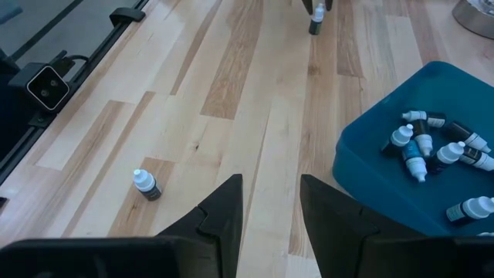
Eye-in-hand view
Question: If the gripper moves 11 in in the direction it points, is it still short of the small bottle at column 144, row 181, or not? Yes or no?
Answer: no

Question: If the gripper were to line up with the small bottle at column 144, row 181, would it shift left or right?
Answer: left

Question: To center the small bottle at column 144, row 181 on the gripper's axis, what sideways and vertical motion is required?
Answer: left 4.3 in / down 2.6 in

